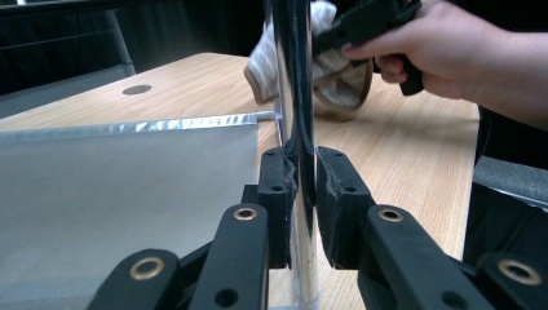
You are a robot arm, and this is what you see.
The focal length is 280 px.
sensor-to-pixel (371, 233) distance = 7 cm
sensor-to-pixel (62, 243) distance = 22 cm
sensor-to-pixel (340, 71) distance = 31 cm
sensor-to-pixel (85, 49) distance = 158 cm
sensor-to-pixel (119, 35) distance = 154 cm
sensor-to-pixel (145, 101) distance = 45 cm
